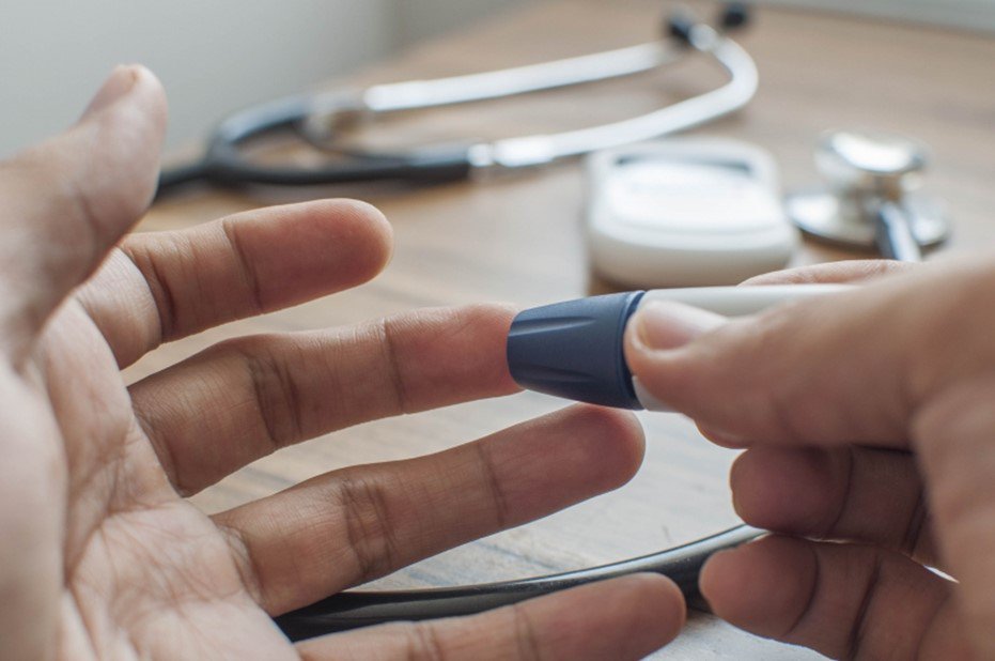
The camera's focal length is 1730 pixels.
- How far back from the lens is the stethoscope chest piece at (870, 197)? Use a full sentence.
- In this image, the depth of the stethoscope chest piece at (870, 197) is roughly 445 millimetres.
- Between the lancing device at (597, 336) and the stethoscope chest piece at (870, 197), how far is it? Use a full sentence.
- The real-world distance between the stethoscope chest piece at (870, 197) and the lancing device at (597, 336) is approximately 172 millimetres.
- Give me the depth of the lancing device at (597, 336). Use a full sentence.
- From the viewpoint of this photo, the lancing device at (597, 336) is 296 millimetres away.
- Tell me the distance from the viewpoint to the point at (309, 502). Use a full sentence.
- The distance from the camera to the point at (309, 502) is 317 millimetres.
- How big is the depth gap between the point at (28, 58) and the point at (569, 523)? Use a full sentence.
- The depth gap between the point at (569, 523) and the farther point at (28, 58) is 275 millimetres.
